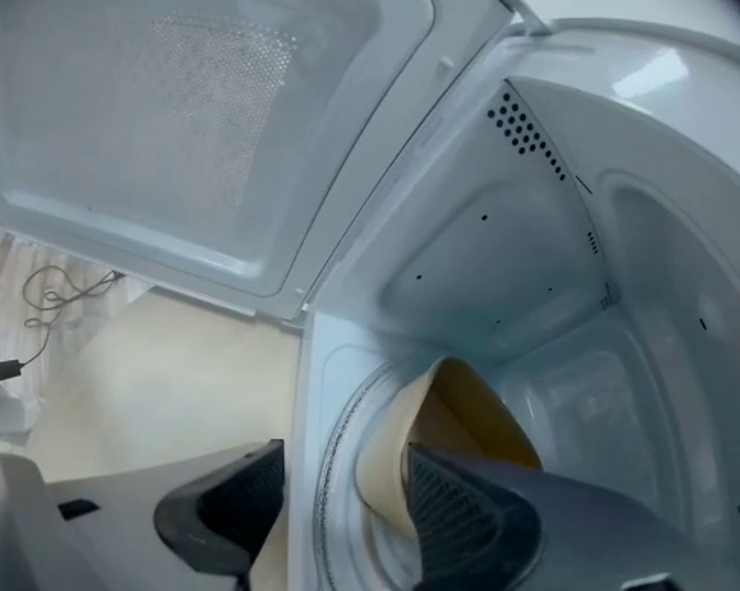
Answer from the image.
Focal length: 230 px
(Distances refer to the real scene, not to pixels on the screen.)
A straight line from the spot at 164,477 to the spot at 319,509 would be 10.7 centimetres long.
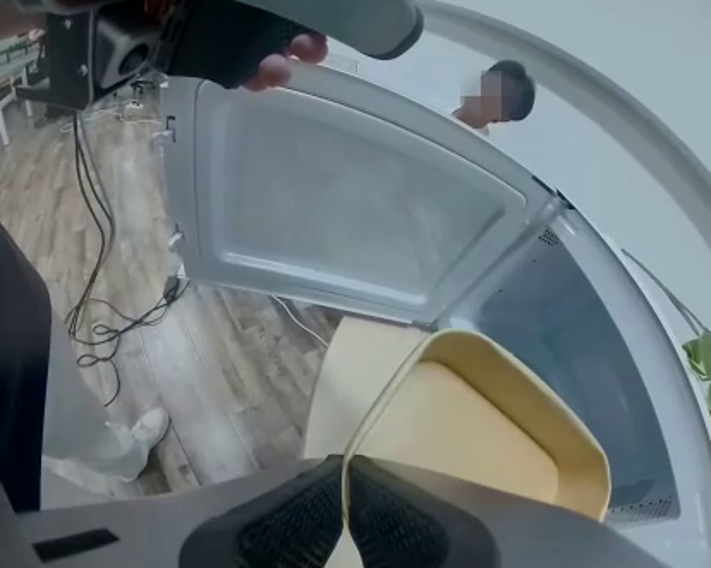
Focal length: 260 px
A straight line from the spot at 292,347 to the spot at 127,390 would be 70.7 centimetres long.
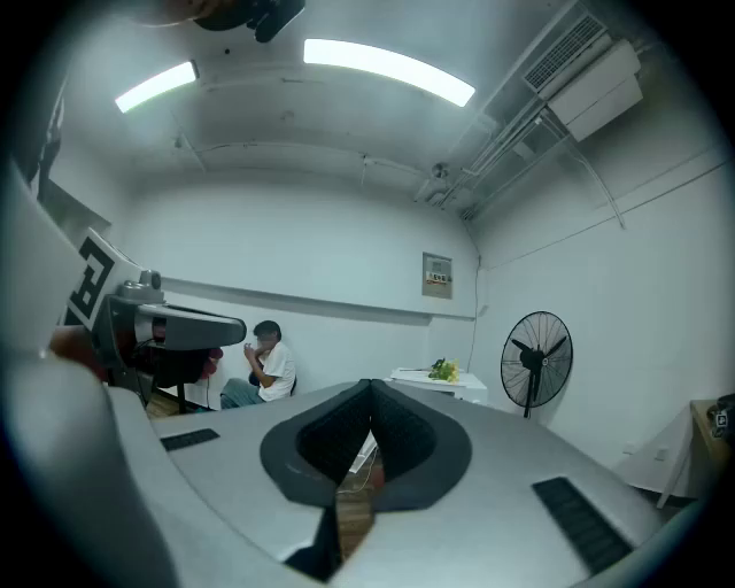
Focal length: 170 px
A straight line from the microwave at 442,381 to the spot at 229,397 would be 163.5 centimetres long.
